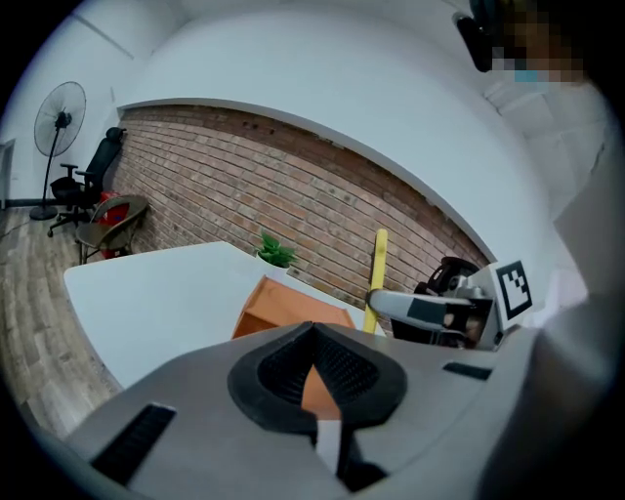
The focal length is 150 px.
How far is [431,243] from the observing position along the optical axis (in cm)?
75.9

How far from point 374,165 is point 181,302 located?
948 mm

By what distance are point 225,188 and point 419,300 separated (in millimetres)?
945

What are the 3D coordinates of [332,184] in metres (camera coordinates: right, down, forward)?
(0.104, -0.341, 0.723)

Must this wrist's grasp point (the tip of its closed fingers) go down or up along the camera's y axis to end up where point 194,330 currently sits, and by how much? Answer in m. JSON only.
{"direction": "down", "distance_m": 0.090}

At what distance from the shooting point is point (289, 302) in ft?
1.05

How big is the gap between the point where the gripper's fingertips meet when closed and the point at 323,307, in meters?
0.27

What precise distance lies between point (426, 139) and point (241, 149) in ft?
3.32

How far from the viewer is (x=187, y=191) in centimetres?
73.8

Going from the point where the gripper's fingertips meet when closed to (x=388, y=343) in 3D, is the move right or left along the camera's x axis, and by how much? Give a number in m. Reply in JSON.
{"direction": "right", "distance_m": 0.037}

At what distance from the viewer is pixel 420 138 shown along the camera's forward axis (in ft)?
1.80

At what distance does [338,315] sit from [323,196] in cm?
58.2

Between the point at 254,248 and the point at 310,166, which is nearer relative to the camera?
the point at 310,166

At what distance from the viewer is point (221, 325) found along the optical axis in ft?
0.81

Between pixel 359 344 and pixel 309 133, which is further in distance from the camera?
pixel 309 133

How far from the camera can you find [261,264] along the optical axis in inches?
15.66

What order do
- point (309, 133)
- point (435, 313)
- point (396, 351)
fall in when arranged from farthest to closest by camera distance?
point (309, 133) → point (435, 313) → point (396, 351)

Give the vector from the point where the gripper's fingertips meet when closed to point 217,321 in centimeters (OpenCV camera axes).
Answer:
(-19.8, 9.1, 13.9)

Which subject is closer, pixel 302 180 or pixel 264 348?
pixel 264 348

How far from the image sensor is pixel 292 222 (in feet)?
2.47

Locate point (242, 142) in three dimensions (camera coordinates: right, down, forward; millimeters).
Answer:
(-404, -626, 698)

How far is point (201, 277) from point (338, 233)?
24.51 inches

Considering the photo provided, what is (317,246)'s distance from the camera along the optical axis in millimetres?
768

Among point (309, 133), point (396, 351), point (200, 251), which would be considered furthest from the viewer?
point (309, 133)

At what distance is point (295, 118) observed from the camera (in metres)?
0.58

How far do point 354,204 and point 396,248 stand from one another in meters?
0.35

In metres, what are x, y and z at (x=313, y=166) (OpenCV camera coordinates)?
(0.008, -0.437, 0.712)
